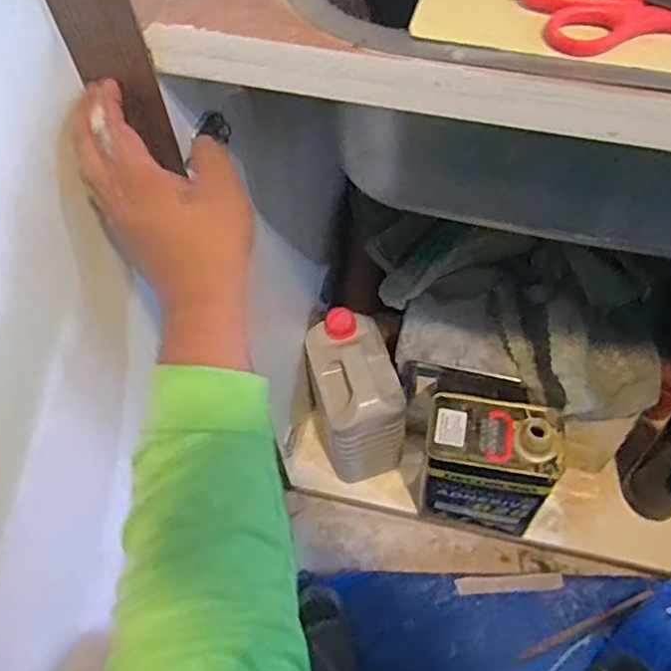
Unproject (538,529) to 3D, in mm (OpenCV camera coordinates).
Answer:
(314, 292, 958)

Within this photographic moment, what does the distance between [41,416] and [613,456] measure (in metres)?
0.820

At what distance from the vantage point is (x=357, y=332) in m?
0.877

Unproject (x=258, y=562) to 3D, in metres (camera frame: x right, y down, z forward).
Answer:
(-0.039, 0.118, 0.349)

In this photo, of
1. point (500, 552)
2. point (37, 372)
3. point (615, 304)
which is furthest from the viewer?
point (500, 552)

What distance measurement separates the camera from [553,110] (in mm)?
321

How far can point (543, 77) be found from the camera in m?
0.311

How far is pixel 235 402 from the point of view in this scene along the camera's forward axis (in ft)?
1.180

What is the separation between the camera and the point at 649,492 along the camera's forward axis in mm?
910

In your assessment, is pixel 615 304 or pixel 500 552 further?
pixel 500 552

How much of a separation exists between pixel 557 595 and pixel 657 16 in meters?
0.901

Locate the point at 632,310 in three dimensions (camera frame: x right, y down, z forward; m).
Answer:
(0.421, -0.036, 0.828)

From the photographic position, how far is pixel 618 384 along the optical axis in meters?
0.769

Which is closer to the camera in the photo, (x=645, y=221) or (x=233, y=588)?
(x=233, y=588)

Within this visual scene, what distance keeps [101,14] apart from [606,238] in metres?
0.366

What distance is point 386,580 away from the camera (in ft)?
3.237

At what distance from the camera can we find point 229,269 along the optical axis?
1.215 feet

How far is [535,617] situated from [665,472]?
29.2 centimetres

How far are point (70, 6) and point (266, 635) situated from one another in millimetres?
367

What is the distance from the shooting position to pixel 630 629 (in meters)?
0.952

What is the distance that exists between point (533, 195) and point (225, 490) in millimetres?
284

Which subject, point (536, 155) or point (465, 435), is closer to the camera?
point (536, 155)

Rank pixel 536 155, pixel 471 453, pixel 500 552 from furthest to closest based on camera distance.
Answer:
pixel 500 552 → pixel 471 453 → pixel 536 155
